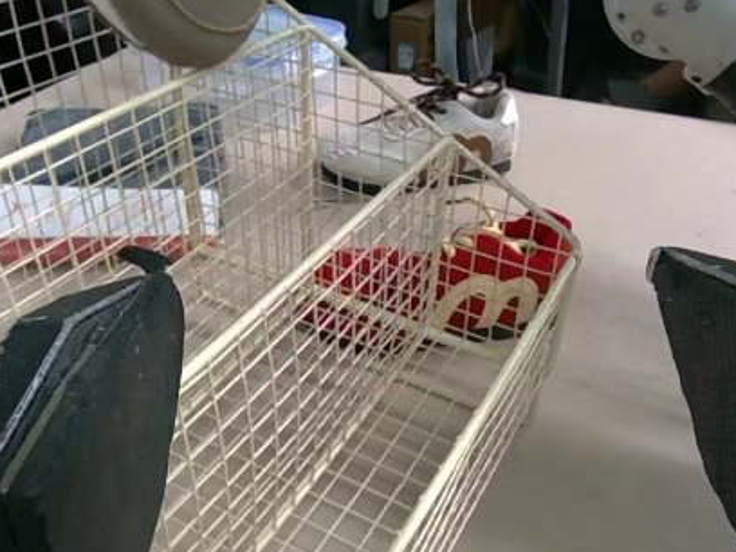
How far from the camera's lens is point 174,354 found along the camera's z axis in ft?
0.316

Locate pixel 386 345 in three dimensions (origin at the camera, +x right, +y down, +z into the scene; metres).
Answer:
(0.011, 0.037, 0.403)

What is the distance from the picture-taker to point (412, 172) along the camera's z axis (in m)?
0.265

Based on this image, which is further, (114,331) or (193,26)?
(193,26)

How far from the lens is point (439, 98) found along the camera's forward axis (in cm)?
55.1

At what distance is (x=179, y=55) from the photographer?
0.804 feet

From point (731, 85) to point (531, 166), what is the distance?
32.1cm

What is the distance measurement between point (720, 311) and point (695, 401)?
0.050 ft

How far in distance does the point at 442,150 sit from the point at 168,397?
0.743 ft

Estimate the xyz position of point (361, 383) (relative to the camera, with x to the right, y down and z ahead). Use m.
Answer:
(-0.003, 0.057, 0.391)

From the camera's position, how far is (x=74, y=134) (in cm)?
22.4

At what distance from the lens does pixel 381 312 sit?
38.2 cm

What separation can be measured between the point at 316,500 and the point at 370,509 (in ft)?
0.087

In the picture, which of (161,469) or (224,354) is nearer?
(161,469)

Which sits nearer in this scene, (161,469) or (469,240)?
(161,469)

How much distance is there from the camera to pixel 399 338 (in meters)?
0.402

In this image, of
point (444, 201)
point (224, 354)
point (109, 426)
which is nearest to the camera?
point (109, 426)

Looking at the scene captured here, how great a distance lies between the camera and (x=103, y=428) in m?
0.069

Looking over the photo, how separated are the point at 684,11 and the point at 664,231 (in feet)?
0.887

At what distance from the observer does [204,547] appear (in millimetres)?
299

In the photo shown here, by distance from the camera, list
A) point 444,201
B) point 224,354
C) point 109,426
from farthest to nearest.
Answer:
point 444,201 > point 224,354 > point 109,426

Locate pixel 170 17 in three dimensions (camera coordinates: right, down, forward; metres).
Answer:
(-0.066, -0.087, 0.232)
